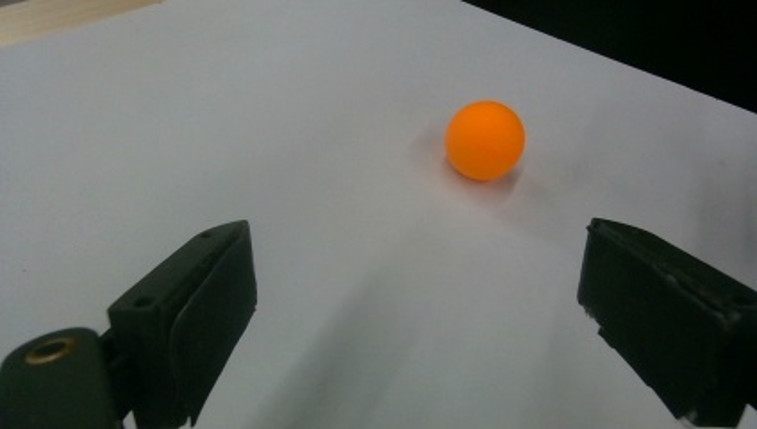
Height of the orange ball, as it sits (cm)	4
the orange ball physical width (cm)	4
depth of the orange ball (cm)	18
